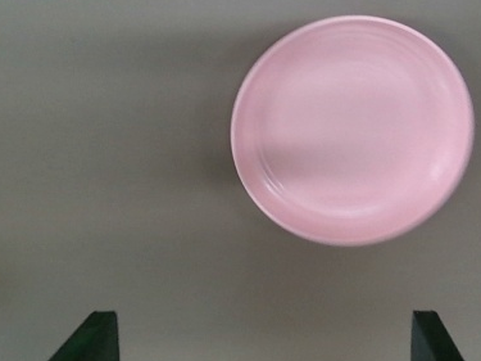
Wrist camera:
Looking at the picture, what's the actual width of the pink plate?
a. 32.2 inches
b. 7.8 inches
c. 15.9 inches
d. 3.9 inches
b. 7.8 inches

